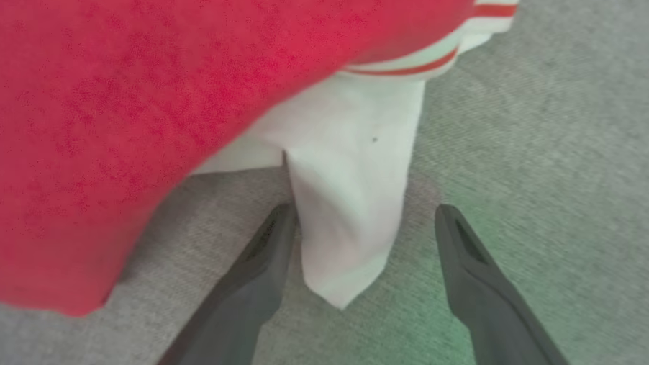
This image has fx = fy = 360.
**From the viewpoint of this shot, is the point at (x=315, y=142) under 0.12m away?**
Yes

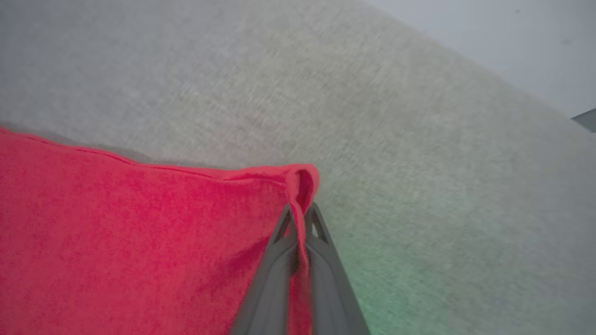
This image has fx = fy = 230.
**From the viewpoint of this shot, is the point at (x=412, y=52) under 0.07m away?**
No

